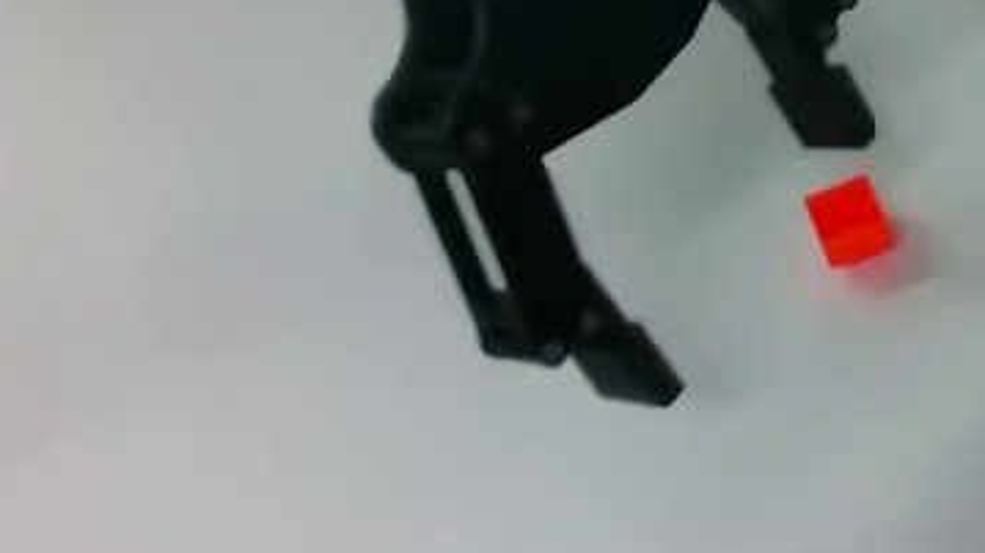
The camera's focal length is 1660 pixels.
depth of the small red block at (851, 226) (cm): 36.9
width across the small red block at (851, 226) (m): 0.016
